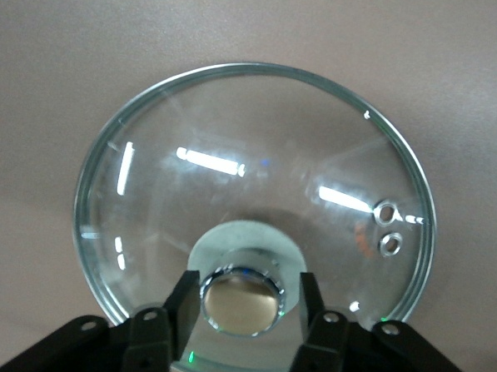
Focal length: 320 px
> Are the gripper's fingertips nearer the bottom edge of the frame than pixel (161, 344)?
no
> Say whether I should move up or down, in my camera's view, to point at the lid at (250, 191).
up
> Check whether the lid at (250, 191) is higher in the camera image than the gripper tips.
yes
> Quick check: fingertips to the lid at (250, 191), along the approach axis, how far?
5.4 cm
